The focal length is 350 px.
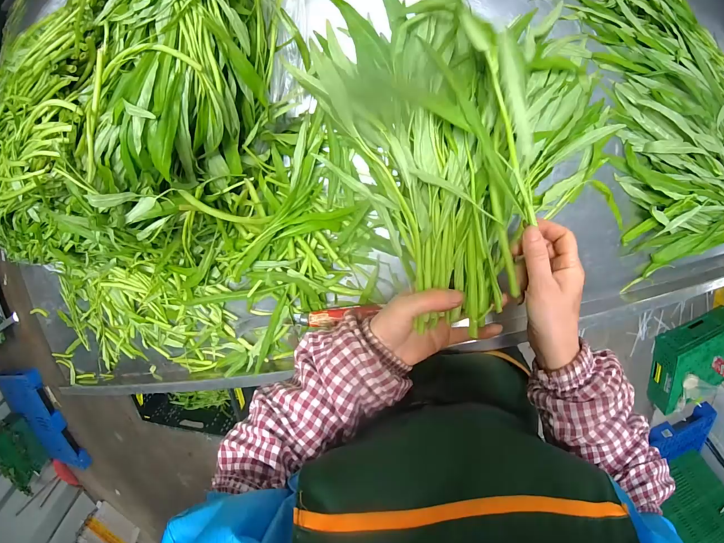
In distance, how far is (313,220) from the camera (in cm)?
38.0

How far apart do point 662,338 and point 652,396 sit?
360mm

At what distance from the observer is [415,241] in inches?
13.12

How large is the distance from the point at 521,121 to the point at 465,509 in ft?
0.992

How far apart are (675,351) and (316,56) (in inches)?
71.96

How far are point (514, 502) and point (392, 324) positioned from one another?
181 mm

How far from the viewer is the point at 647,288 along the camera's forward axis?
0.400 meters

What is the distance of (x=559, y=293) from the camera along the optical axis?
0.258 meters

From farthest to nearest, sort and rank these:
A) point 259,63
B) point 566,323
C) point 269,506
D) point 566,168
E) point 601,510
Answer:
point 566,168 → point 259,63 → point 566,323 → point 269,506 → point 601,510

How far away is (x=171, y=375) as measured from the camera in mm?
536

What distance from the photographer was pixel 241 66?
0.873 feet

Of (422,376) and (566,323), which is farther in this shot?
(422,376)

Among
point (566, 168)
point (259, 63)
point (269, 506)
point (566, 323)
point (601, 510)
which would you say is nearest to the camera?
point (601, 510)

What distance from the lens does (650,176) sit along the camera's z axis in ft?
1.068

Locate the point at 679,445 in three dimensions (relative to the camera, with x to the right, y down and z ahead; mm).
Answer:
(2087, 1131, 1306)

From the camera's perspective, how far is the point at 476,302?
303 mm

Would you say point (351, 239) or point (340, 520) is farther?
point (351, 239)

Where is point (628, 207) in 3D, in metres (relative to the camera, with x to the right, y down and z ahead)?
(0.377, -0.099, 0.377)

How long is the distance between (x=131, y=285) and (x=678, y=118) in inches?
32.80

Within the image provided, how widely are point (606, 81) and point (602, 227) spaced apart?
20.7cm

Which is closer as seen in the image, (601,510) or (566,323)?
(601,510)

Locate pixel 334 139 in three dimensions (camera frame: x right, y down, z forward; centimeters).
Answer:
(-3.3, -15.0, 37.4)

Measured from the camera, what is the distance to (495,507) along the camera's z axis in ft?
0.522
